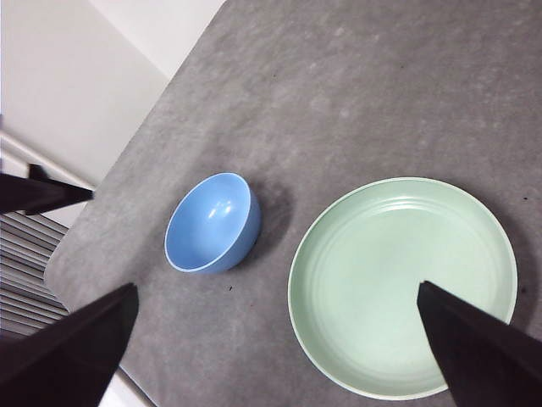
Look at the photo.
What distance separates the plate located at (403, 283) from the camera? I'd estimate 34.8 cm.
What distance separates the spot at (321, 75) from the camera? I'd estimate 57.4 cm.
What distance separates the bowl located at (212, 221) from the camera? I'd estimate 52.7 cm.
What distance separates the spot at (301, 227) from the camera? I'd estimate 44.8 cm.
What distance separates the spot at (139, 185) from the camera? I'd estimate 71.4 cm.
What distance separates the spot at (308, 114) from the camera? I'd estimate 54.6 cm.
